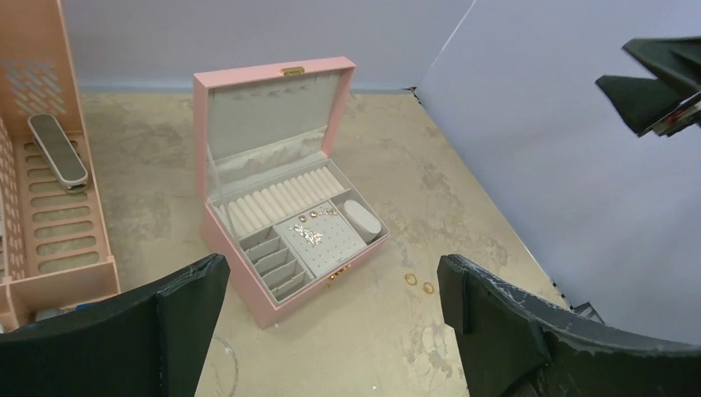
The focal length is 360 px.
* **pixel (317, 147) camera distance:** 60.0 cm
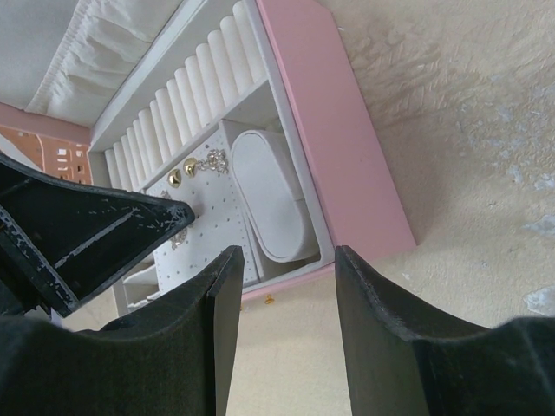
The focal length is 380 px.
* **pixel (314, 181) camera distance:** 17.2 cm
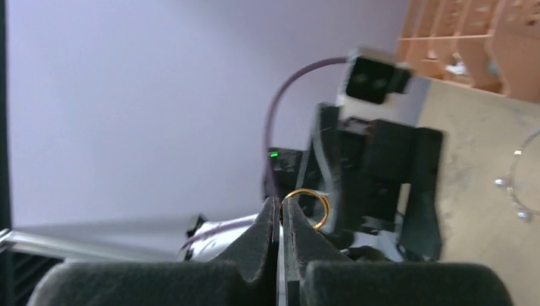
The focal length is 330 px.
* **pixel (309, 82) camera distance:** 72.7 cm
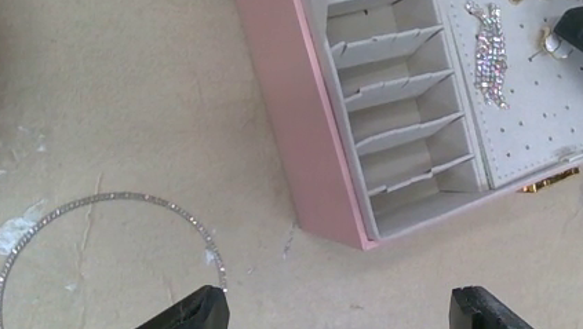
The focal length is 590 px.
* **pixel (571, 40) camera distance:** 26.1 cm
